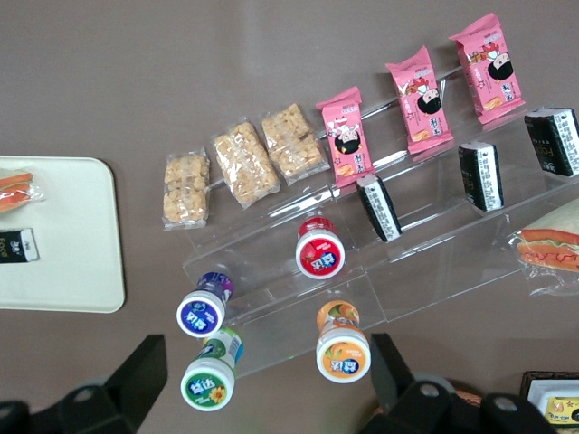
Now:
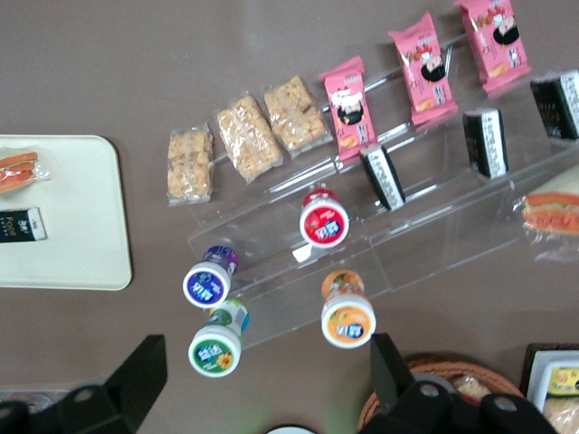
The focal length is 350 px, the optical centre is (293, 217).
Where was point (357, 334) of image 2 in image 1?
[352, 370]
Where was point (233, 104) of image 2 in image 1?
[231, 130]
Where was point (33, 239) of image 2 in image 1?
[25, 260]
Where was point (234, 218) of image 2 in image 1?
[230, 244]
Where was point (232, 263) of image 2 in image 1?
[226, 290]
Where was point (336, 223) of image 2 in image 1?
[332, 255]
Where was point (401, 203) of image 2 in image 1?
[397, 235]
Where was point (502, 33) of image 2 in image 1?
[497, 68]
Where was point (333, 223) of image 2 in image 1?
[329, 255]
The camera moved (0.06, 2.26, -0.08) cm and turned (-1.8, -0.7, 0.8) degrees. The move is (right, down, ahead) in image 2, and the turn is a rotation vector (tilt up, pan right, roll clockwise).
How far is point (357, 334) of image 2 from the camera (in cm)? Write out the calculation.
In image 1: (352, 370)
Lens distortion: small
Corrected for the turn = (352, 370) rotated by (1.8, 0.7, -0.8) degrees = (358, 357)
Shift in y = 357 - 334 = 23 px
Pixels from centre = 357 - 217 = 140 px
Depth = (focal length · move down - pixels from centre · move ahead) / shift = (350 · 2.26 - 140 · (-0.08)) / 23 = (791 - (-11.2)) / 23 = 802.2 / 23 = 34.9 cm
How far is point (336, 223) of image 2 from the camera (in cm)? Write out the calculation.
In image 1: (332, 255)
Lens distortion: small
Corrected for the turn = (332, 255) rotated by (1.8, 0.7, -0.8) degrees = (337, 243)
Shift in y = 243 - 223 = 20 px
Pixels from centre = 243 - 217 = 26 px
Depth = (focal length · move down - pixels from centre · move ahead) / shift = (350 · 2.26 - 26 · (-0.08)) / 20 = (791 - (-2.08)) / 20 = 793.08 / 20 = 39.7 cm
